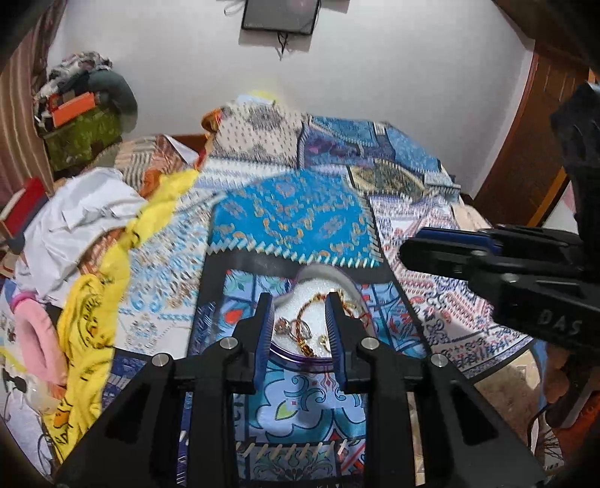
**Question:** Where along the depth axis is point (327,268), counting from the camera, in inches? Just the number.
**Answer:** 8.7

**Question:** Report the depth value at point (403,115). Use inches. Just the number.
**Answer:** 52.5

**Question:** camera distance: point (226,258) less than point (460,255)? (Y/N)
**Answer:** N

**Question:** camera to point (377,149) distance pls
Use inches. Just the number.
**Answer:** 27.4

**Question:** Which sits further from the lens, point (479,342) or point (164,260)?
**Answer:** point (164,260)

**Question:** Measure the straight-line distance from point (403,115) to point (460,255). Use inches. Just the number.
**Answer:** 65.5

